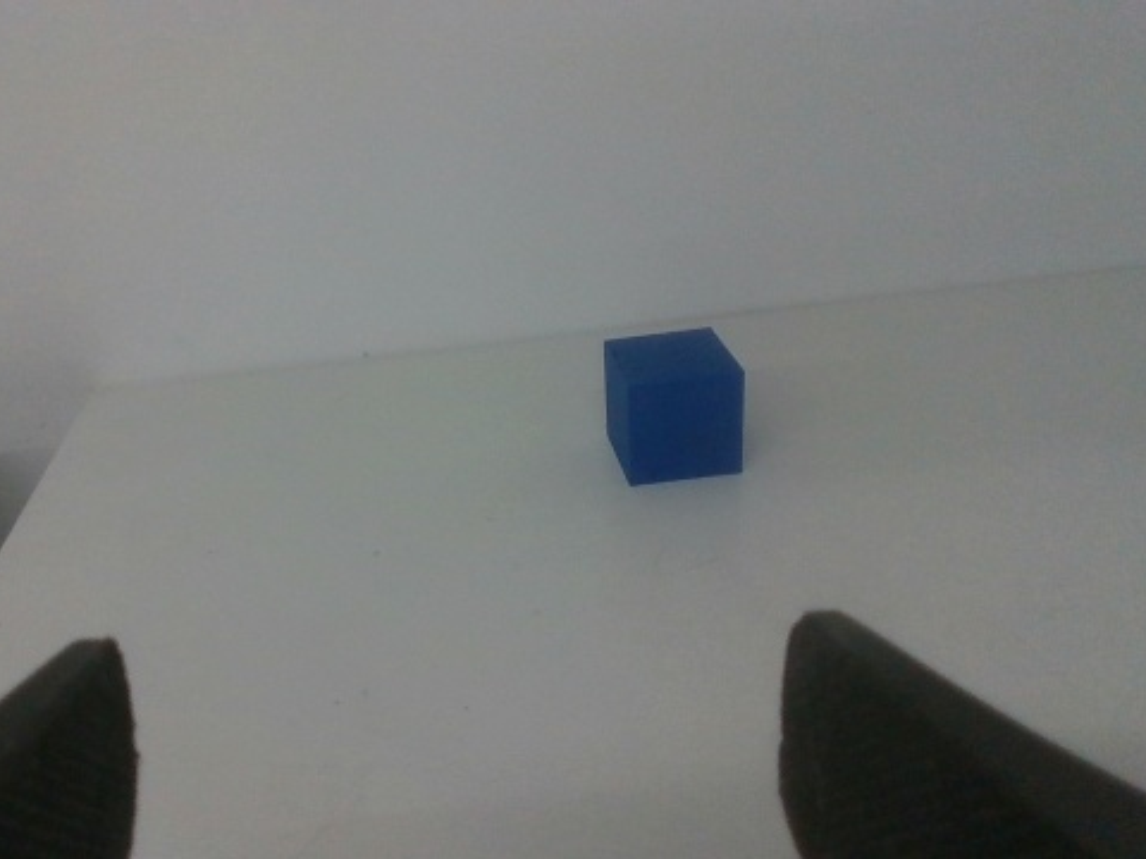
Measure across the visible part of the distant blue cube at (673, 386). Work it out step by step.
Actual size ≈ 7.0 cm
Edges: (666, 332), (685, 479)
Size in the image = √((685 − 666)² + (479 − 332)²) = 148 px
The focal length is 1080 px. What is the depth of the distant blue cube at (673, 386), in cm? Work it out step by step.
Distance = focal length × actual size ÷ size in the image = 1080 × 7.0 ÷ 148 = 51.1 cm
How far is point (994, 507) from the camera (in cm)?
44.1
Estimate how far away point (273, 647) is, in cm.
42.0
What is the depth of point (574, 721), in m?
0.36
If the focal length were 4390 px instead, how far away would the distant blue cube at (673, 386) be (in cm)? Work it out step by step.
Distance = focal length × actual size ÷ size in the image = 4390 × 7.0 ÷ 148 = 207.6 cm
